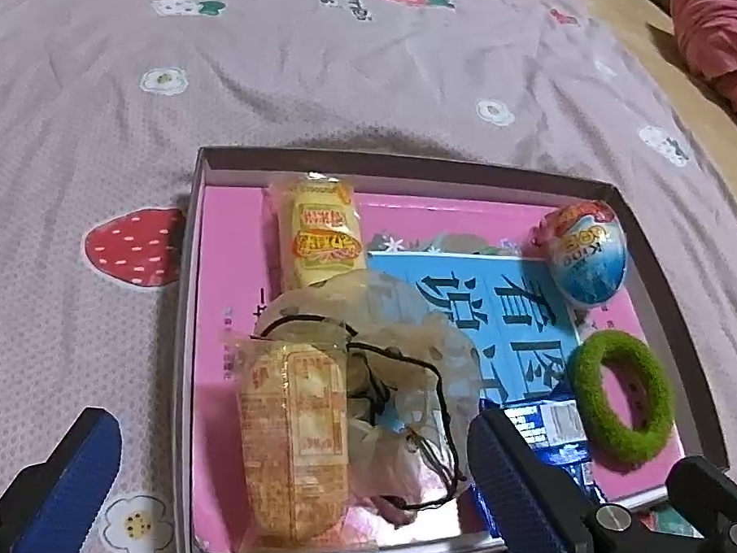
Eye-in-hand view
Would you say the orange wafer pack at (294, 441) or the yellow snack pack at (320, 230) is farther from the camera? The yellow snack pack
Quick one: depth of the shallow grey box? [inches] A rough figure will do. 10 inches
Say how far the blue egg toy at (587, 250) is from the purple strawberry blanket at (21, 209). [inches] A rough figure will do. 13 inches
